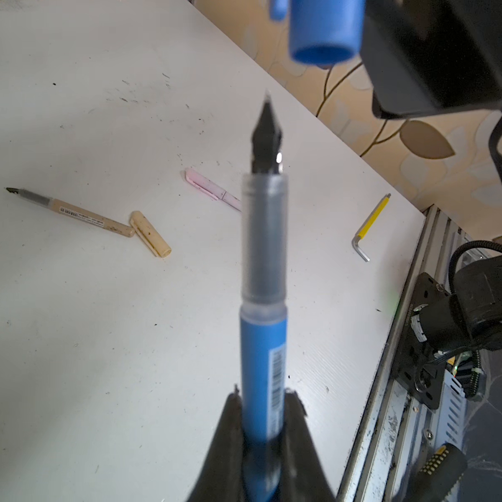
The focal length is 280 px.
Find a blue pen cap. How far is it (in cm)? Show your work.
Location: (326, 21)
Edges: (289, 32), (361, 32)
Apparent size = 361 - 289 = 72 px
True size ~ 1.3 cm
Depth = focal length * true size / apparent size = 280 * 1.3 / 72 = 5.1 cm
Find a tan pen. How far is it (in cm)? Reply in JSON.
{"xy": [55, 204], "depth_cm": 28.5}
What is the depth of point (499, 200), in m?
0.552
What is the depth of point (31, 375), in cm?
22.3
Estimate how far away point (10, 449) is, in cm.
20.0
